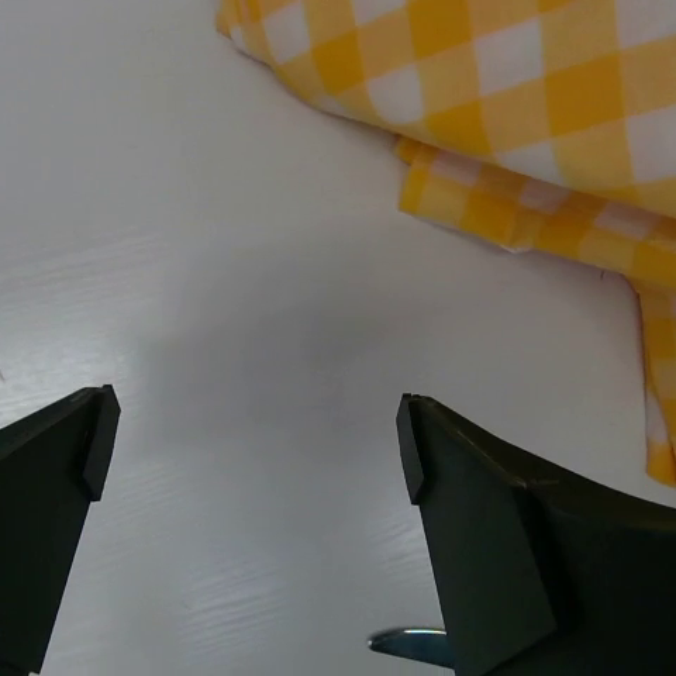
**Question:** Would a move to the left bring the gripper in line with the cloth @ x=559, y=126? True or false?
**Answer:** false

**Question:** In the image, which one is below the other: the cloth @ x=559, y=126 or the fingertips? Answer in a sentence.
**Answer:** The fingertips appear below the cloth @ x=559, y=126 in the image.

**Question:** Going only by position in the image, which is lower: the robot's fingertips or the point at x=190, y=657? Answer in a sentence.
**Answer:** The point at x=190, y=657 is lower in the image.

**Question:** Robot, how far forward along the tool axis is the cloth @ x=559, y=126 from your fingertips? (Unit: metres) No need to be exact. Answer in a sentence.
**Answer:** In the gripper's forward direction, the gap from the tips to the cloth @ x=559, y=126 measures 0.14 m.

